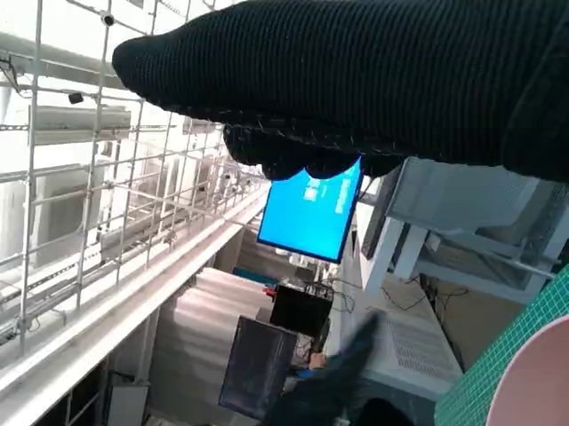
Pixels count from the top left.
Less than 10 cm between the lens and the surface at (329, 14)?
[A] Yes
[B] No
[A]
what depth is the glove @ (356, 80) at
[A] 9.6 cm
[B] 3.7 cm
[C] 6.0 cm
[C]
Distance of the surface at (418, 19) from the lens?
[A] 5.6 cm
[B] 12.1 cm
[A]
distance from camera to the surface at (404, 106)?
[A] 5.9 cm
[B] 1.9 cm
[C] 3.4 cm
[A]
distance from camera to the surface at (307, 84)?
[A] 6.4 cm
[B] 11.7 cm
[A]
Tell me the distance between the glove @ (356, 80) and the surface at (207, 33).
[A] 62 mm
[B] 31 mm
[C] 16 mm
[B]
